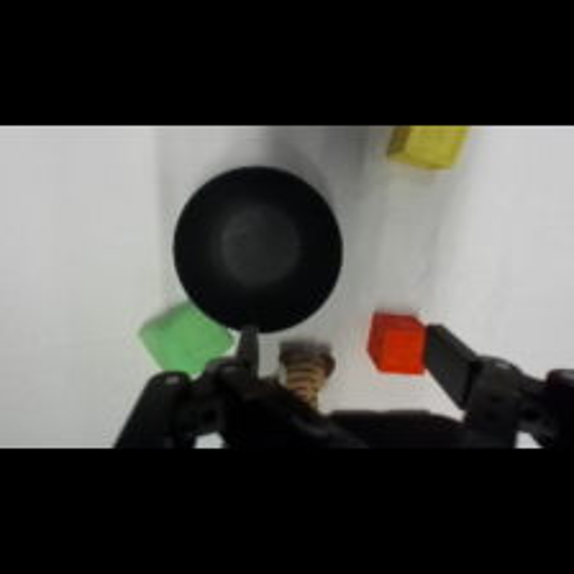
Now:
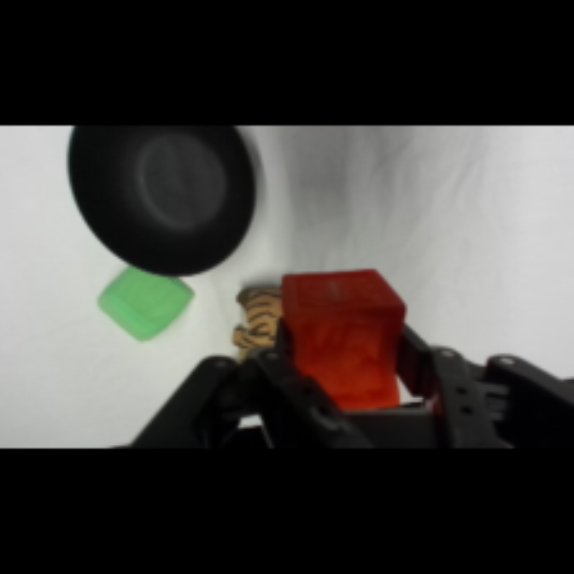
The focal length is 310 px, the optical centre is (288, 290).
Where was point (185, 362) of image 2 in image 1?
hidden
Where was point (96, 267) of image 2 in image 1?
[148, 297]
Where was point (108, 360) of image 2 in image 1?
[124, 384]
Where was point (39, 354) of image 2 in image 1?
[51, 365]
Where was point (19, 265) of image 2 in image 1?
[69, 276]
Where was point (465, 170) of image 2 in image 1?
[488, 297]
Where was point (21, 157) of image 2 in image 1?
[117, 185]
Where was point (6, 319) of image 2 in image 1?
[30, 322]
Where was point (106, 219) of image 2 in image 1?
[190, 265]
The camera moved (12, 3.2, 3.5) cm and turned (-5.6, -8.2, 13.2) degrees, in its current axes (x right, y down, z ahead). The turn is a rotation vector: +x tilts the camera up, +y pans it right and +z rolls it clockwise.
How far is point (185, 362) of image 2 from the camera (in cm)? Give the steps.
Match in image 1: hidden, so can't triangulate
Depth by eye ≈ 43.4 cm
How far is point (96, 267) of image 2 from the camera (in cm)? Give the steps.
Match in image 1: (148, 297)
Lens distortion: small
Corrected for the turn = (148, 297) rotated by (5.6, 8.2, -13.2) degrees = (200, 293)
Disparity in x = 200 − 96 = 104 px
Pixels from centre = 200 − 288 = -88 px
Depth = (focal length × move right − pixels from centre × move ahead) ÷ disparity = (310 × 12 − (-88) × 3.5) ÷ 104 = (3720 − (-308)) ÷ 104 = 4028 ÷ 104 = 38.7 cm
